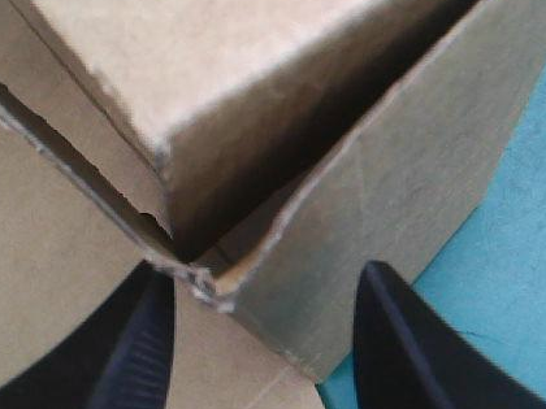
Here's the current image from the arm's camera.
Camera-to-surface at (x=475, y=234) range? Answer in centimetres. Answer in JSON.
=> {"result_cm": 26.8}
Do you think the surface at (x=443, y=356) or the surface at (x=169, y=359) is closer to the camera? Answer in JSON.
=> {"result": "surface at (x=443, y=356)"}
Estimate the distance between the camera and the surface at (x=64, y=383). Answer in centimetres. Answer in JSON.
=> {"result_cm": 7.9}
